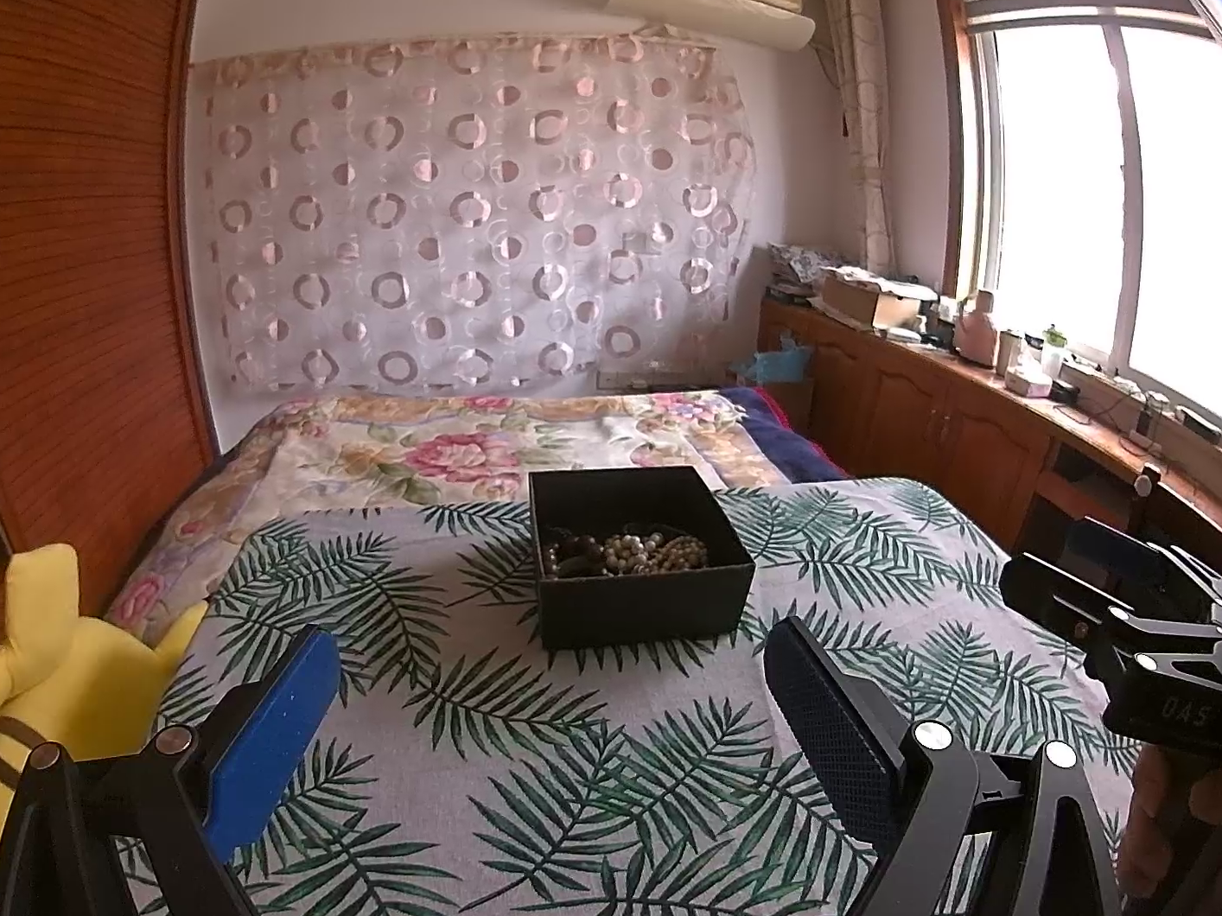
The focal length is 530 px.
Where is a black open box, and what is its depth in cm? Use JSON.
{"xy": [645, 601], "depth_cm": 29.7}
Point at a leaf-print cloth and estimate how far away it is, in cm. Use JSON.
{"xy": [519, 770], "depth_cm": 23.7}
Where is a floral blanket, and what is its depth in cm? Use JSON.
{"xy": [467, 442], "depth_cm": 128.0}
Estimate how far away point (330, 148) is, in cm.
163.9
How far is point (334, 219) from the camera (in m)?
1.773
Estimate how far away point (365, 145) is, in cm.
166.3
